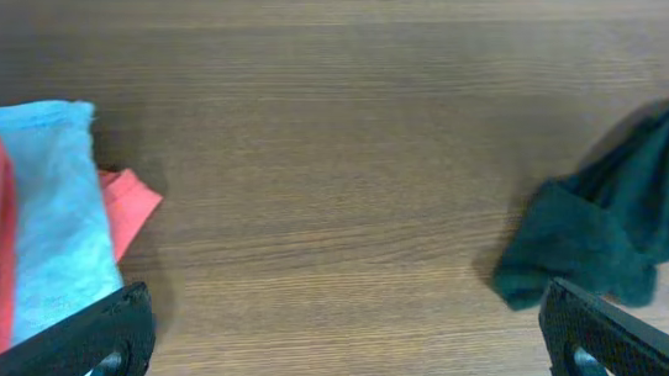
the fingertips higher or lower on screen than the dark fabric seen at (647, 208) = lower
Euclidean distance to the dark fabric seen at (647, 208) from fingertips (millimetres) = 384
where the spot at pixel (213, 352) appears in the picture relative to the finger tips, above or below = below
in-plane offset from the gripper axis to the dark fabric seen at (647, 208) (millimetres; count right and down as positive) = (273, 127)
